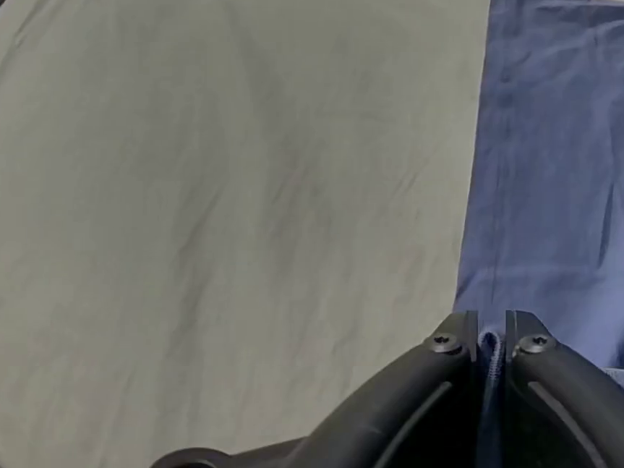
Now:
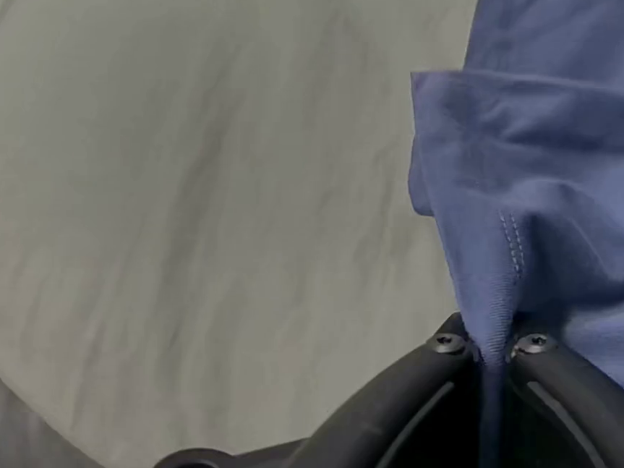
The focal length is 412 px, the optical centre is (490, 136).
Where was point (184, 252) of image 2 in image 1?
[170, 402]
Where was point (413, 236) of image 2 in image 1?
hidden
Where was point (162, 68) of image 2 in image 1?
[141, 204]
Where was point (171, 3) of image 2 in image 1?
[150, 125]
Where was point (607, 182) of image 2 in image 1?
hidden
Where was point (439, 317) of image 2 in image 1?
out of view
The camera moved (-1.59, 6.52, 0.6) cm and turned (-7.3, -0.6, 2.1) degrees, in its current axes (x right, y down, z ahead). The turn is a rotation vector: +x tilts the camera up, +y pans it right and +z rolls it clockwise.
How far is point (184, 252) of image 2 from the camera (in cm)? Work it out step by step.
Same point in image 1: (170, 402)
Lens distortion: too large to triangulate
Estimated depth ≈ 14.1 cm
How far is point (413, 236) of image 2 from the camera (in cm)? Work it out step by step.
Same point in image 1: hidden, so can't triangulate
Estimated depth ≈ 15.8 cm
